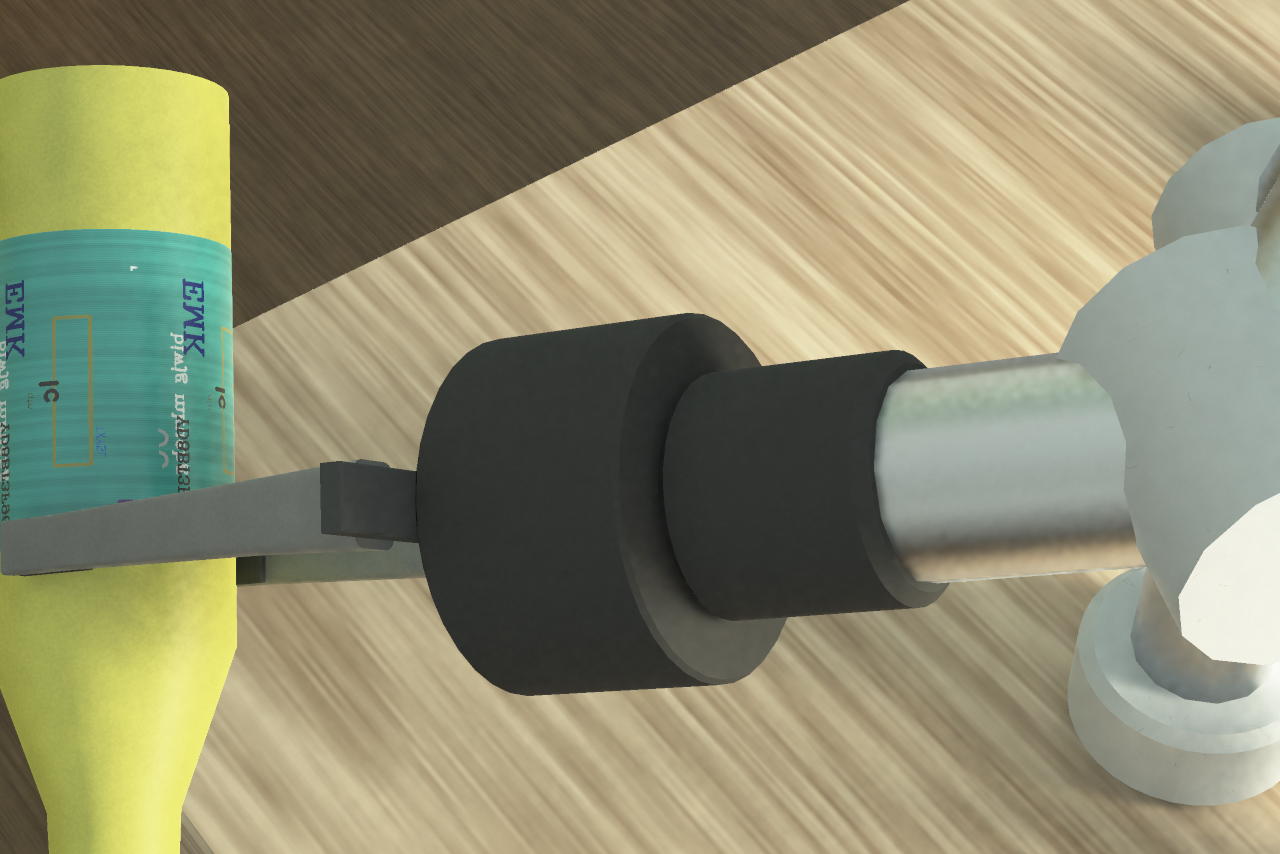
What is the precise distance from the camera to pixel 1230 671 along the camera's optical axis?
2.666ft

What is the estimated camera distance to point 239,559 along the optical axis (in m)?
0.694

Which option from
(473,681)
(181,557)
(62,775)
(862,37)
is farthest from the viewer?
(862,37)

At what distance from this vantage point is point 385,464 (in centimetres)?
58.4

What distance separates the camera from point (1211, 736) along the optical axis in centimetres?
81.6

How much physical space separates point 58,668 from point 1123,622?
0.346 metres

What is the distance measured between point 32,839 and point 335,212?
58.0 cm

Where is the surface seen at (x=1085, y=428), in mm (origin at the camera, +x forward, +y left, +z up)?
(522, -84, 0)

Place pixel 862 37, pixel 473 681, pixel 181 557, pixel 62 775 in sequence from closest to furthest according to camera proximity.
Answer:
pixel 181 557 < pixel 62 775 < pixel 473 681 < pixel 862 37

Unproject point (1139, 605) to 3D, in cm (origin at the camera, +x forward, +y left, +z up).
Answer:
(82.7, -15.0, -5.3)

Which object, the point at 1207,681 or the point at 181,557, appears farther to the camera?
the point at 1207,681

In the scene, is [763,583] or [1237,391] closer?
[1237,391]

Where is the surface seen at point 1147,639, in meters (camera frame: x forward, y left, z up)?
(0.823, -0.151, -0.063)

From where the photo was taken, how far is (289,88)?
217.6cm

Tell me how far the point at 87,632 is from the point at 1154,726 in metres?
0.334

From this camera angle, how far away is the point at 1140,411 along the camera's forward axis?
51.3 centimetres

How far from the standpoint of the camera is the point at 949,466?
0.536m

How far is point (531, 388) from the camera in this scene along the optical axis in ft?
1.890

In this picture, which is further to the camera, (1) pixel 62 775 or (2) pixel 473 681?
(2) pixel 473 681

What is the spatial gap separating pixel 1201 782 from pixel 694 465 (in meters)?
0.325

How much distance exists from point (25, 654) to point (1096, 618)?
13.60 inches

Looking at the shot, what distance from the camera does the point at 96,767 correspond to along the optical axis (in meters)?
0.650

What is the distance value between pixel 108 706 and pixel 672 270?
39.3 centimetres
